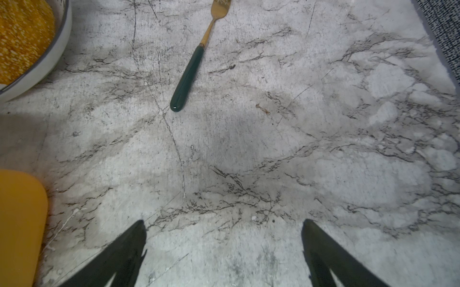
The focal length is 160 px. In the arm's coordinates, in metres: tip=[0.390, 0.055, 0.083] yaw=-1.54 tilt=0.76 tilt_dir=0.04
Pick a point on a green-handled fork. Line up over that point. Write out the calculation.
Green-handled fork: pixel (189, 72)
Going straight down, the gripper lands at: (225, 215)
Error right in the picture: about -0.044 m
Error up in the picture: about 0.148 m
Picture right, in the arm's axes = (cos(yaw), sin(yaw)) = (cos(-1.54), sin(-1.54)) = (0.031, -1.000)
Picture up, in the arm's axes = (-sin(yaw), cos(yaw)) = (1.000, 0.031)
Move = error right * picture right + error up * picture up = -0.044 * (0.031, -1.000) + 0.148 * (1.000, 0.031) = (0.147, 0.049) m
Goal = tip + move = (0.390, 0.055) + (0.147, 0.049) = (0.537, 0.104) m
Distance to move = sqrt(0.147^2 + 0.049^2) = 0.155 m
Lined up before moving (within 0.02 m)? 0.155 >= 0.02, so no
